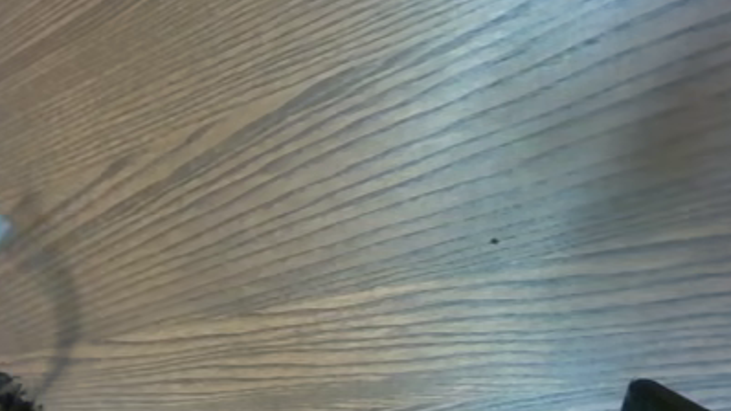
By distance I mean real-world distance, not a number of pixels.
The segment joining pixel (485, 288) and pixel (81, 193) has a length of 28.1 cm.
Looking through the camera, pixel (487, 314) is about 31.9 cm away.
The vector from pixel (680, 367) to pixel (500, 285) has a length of 9.0 cm.
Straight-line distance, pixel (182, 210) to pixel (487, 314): 19.8 cm.
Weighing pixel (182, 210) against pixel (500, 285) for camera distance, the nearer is pixel (500, 285).
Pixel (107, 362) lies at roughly 44.0 cm from the camera.
